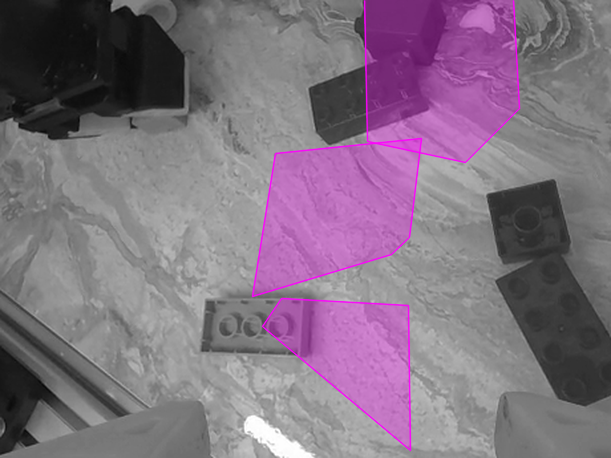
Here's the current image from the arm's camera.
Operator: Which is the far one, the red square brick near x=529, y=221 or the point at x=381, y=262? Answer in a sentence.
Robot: The farther one is the point at x=381, y=262.
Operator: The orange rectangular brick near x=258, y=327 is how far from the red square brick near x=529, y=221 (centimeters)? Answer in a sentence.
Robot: It's about 15.4 cm.
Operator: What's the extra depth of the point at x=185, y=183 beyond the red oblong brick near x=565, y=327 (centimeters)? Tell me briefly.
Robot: Looks like 14.1 cm.
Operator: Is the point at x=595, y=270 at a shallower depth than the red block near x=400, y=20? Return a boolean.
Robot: True
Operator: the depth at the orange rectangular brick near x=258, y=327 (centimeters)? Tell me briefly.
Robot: 29.2 cm from the camera.
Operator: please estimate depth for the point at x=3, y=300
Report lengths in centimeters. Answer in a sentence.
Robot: It's about 40.1 cm away.
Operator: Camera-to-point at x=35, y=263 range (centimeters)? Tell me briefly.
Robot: 39.6 cm or so.
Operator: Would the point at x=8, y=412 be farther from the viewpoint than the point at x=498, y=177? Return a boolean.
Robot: True
